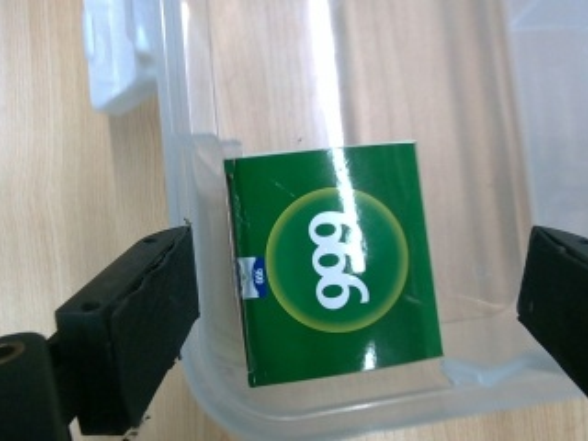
<question>what is distance of the glossy green box @ (339, 267) to the camera
Give it in centimetres.</question>
<answer>roughly 15.0 cm</answer>
<question>Is the point at (399, 340) nearer to the camera than the point at (316, 142), or the other way round?</question>
<answer>the point at (399, 340)</answer>
<question>does the point at (368, 318) sit closer to the lens than the point at (39, 94) does</question>
<answer>yes</answer>
<question>What's the depth of the point at (203, 263) in this frame? Give it in centimetres.</question>
<answer>roughly 22.4 cm</answer>
